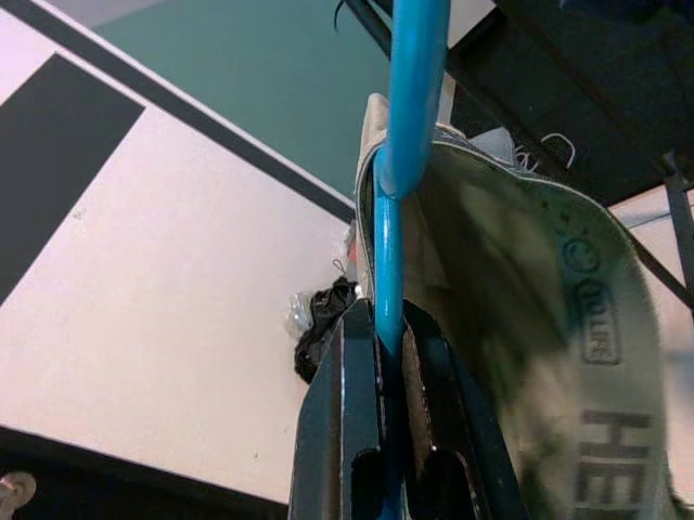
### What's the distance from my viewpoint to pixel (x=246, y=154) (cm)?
The z-distance from the camera to pixel (x=246, y=154) is 122.4cm.

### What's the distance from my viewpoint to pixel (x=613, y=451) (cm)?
The z-distance from the camera to pixel (x=613, y=451) is 10.1cm.

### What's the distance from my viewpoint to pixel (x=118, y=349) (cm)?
The z-distance from the camera to pixel (x=118, y=349) is 88.0cm.

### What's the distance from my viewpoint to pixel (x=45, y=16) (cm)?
The z-distance from the camera to pixel (x=45, y=16) is 104.0cm.

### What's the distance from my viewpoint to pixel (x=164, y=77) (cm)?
The z-distance from the camera to pixel (x=164, y=77) is 117.1cm.

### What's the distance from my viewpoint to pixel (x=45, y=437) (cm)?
The z-distance from the camera to pixel (x=45, y=437) is 78.1cm.

